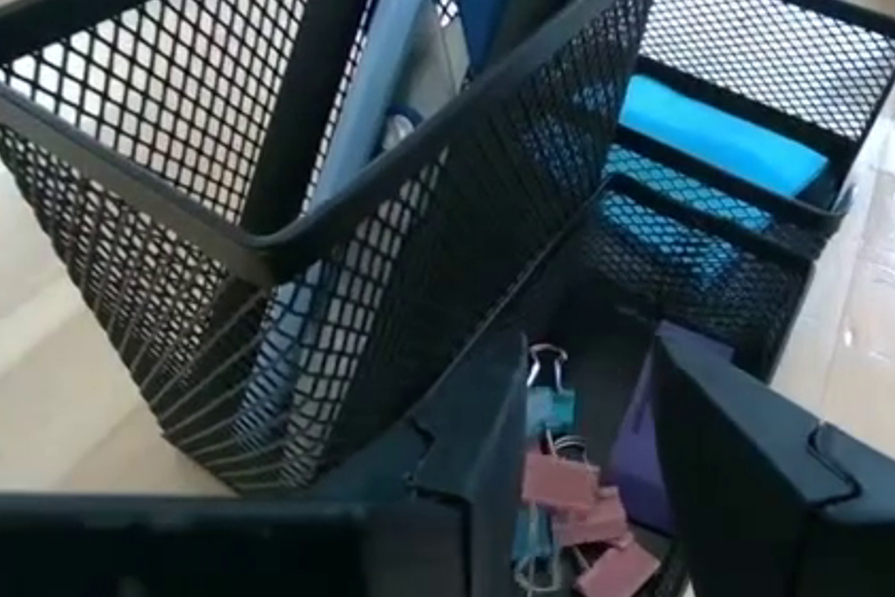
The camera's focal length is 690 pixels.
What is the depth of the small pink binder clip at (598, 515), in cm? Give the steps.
Actual size ≈ 1.5 cm
Endpoints: (554, 520), (626, 512)
Apparent size = sqrt((626 - 554)^2 + (520 - 512)^2) = 72 px
Depth = focal length * actual size / apparent size = 690 * 1.5 / 72 = 14.4 cm
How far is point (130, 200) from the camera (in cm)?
7.3
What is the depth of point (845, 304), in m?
0.205
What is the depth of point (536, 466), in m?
0.146
